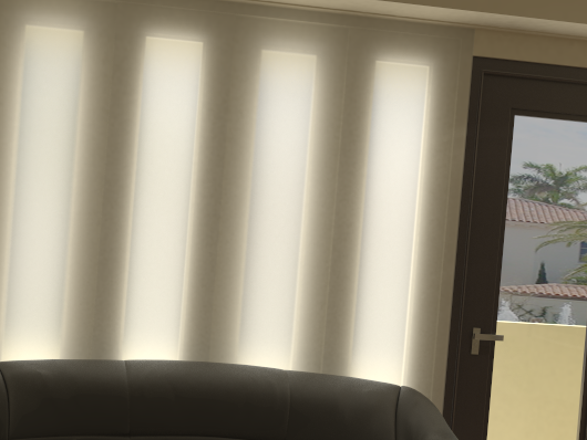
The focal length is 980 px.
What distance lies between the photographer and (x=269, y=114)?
466 cm

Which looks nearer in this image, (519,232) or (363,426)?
(363,426)

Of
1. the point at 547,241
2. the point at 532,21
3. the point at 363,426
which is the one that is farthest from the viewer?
the point at 547,241

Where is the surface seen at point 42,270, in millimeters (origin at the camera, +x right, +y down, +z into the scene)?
(-1146, 229, 4403)

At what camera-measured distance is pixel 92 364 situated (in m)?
4.18

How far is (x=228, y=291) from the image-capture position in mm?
4607

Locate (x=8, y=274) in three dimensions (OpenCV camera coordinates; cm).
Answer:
(-130, 25, 437)

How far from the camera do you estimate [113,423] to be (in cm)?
405

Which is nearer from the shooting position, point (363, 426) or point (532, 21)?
point (363, 426)

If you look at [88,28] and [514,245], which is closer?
[88,28]

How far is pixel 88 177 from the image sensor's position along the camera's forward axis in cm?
446

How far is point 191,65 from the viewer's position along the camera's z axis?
15.0 ft

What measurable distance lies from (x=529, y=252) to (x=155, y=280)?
74.3 inches

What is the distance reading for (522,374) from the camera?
5.03m

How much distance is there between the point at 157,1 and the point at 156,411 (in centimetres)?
188

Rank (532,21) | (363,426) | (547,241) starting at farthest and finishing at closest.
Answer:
(547,241) > (532,21) > (363,426)

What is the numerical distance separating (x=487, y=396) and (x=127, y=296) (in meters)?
1.87

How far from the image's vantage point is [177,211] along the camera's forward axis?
4554 millimetres

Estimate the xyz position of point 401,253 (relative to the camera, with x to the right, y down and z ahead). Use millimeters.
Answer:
(516, 165, 4806)

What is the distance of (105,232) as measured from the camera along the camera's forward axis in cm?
447

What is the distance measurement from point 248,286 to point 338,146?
2.61 feet

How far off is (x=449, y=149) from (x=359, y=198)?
1.66ft

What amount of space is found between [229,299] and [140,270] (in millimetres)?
445
